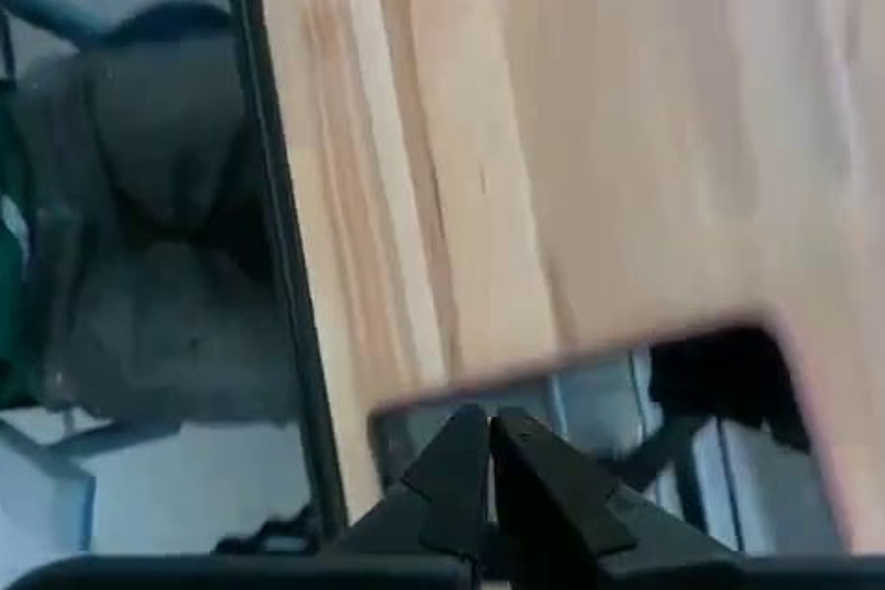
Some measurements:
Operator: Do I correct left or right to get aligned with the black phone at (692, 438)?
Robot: Right
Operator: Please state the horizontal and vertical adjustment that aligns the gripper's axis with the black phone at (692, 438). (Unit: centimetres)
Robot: 6.7 centimetres right; 4.2 centimetres down
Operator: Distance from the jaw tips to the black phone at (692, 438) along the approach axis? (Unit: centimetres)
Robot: 7.1 centimetres
